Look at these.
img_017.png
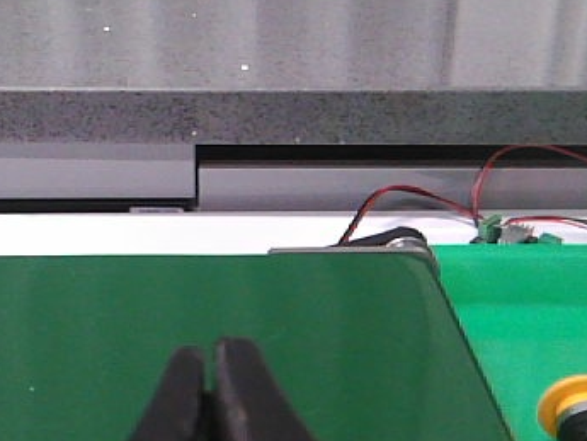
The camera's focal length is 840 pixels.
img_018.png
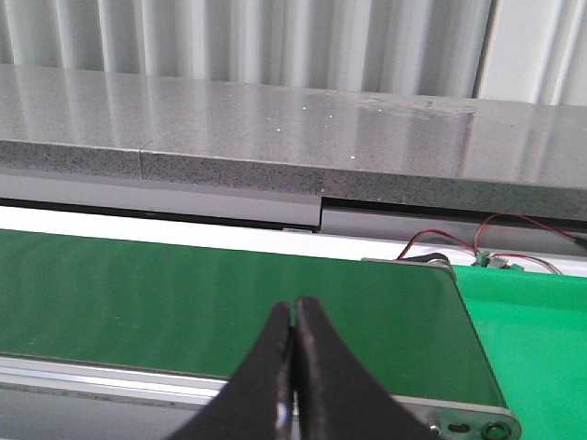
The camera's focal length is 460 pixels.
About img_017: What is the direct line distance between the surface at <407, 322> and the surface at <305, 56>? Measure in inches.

The straight-line distance between the surface at <407, 322> and the surface at <305, 56> is 11.8 in.

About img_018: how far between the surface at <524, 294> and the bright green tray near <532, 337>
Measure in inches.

distance from the surface at <524, 294> to the bright green tray near <532, 337> is roughly 2.1 in

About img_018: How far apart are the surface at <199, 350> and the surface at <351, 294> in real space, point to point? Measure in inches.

The real-world distance between the surface at <199, 350> and the surface at <351, 294> is approximately 4.8 in.

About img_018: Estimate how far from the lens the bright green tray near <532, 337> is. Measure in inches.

The bright green tray near <532, 337> is at a depth of 16.6 in.

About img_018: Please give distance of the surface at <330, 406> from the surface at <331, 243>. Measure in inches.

Measured point to point, the surface at <330, 406> and the surface at <331, 243> are 19.9 in apart.

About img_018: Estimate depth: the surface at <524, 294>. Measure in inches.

The surface at <524, 294> lies at roughly 18.2 in from the camera.

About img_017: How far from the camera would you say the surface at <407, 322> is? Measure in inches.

As far as I can tell, the surface at <407, 322> is 14.0 in from the camera.

